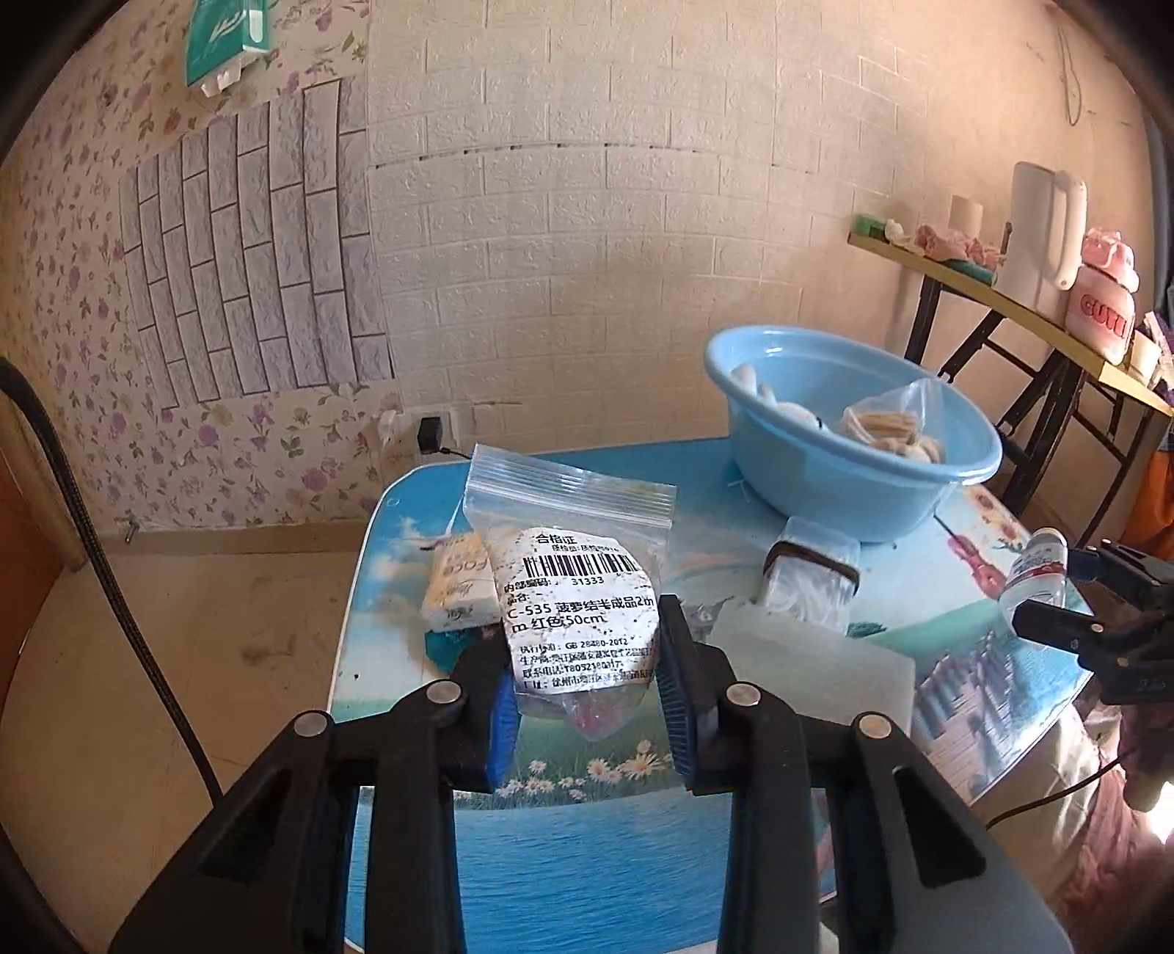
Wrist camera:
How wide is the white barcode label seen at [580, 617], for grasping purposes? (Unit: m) 0.036 m.
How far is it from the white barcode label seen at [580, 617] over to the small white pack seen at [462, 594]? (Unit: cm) 13.3 cm.
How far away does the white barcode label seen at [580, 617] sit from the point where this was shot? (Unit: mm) 99 mm.
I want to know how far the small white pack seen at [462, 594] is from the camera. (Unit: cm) 21.5 cm.
